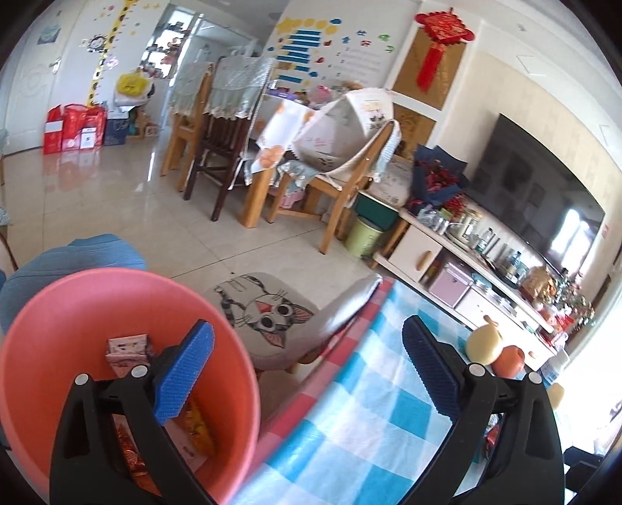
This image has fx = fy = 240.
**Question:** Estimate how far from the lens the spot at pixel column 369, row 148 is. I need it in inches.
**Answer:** 46.4 in

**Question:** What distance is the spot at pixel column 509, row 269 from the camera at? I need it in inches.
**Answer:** 48.7 in

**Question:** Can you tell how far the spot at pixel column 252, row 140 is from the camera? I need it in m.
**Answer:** 1.140 m

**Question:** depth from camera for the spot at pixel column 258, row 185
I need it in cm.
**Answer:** 128.3 cm

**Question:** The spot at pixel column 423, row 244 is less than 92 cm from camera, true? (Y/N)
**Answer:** N

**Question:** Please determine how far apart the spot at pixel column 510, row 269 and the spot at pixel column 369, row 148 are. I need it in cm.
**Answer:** 129.4 cm

